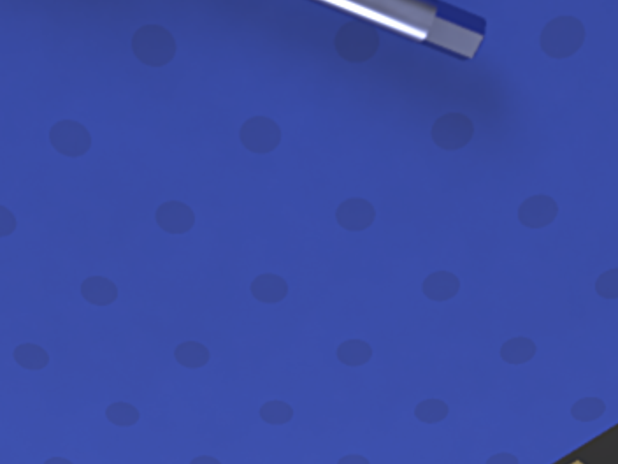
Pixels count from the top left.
> What's the camera depth reading for the spot at (295, 72) in cm? Answer in a sentence.
The camera depth at the spot at (295, 72) is 15.4cm.
> What is the Euclidean distance between the spot at (76, 231) and the spot at (476, 6) in cm? Answer in a sentence.
The distance from the spot at (76, 231) to the spot at (476, 6) is 9.7cm.
> Give me the range from the camera to the spot at (37, 64). I need it in cm. Answer in a sentence.
From the viewpoint of this photo, the spot at (37, 64) is 15.3cm away.
> depth of the spot at (134, 159)
I need it in cm. Answer in a sentence.
Along the camera's viewing axis, the spot at (134, 159) is 16.5cm out.
> Looking at this photo, what's the depth of the spot at (562, 269) in cm? Answer in a sentence.
The distance from the camera to the spot at (562, 269) is 18.0cm.
> depth of the spot at (76, 231)
I need it in cm. Answer in a sentence.
Relative to the camera, the spot at (76, 231) sits at a depth of 17.5cm.
> What depth would a depth sensor at the camera report for the spot at (576, 174) in cm? Answer in a sentence.
The spot at (576, 174) sits 16.6cm from the camera.
> What depth would a depth sensor at the camera report for the spot at (476, 6) in cm? Answer in a sentence.
Judging by eye, the spot at (476, 6) is 14.6cm from the camera.
